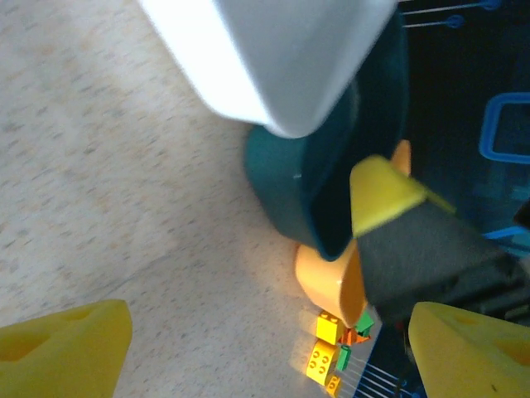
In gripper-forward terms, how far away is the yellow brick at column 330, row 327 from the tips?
About 10.9 inches
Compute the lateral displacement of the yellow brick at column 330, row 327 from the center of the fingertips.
Right by 3.6 inches
